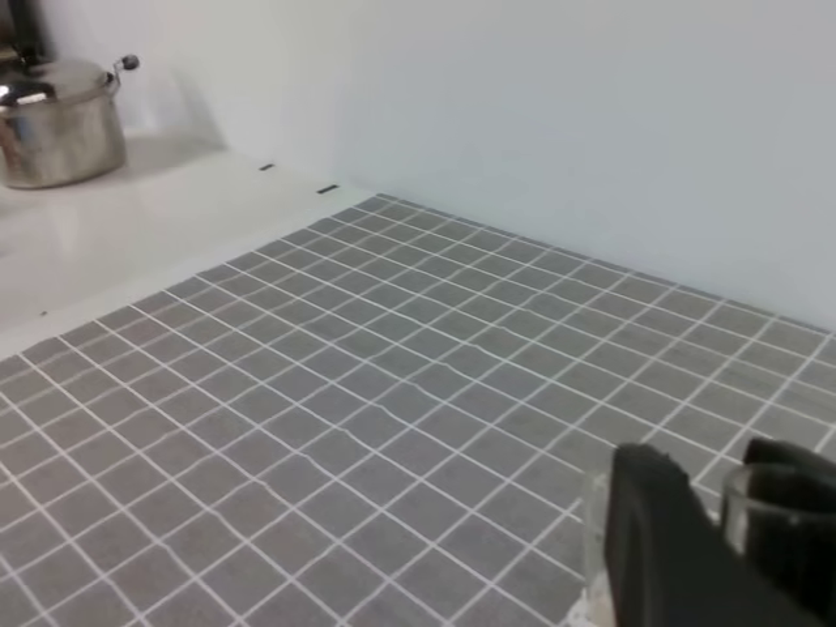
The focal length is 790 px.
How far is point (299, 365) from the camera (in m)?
0.697
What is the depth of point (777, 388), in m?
0.624
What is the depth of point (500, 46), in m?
0.816
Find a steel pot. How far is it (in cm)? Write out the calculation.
Pixel: (62, 137)
Edges: (69, 60), (69, 183)
Apparent size = 183 - 60 = 123 px
Real size ≈ 19.1 cm
Distance = focal length · real size / apparent size = 790 · 19.1 / 123 = 122.7 cm
